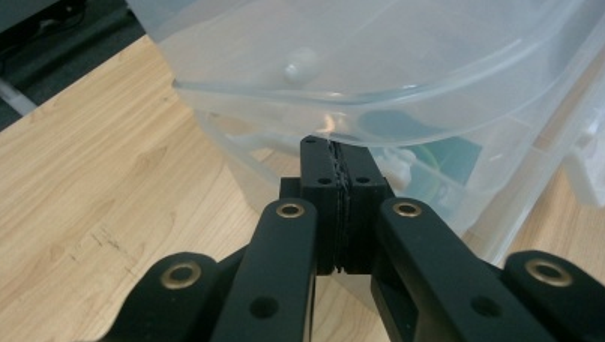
In the real scene, the point at x=89, y=12 and the point at x=41, y=141 are separated by 192.9cm, point to point.
Along the camera's viewing axis, the point at x=47, y=32 is 172.9cm out.
The distance separating the point at x=15, y=84 and the point at x=410, y=276 is roughly 198.9cm.
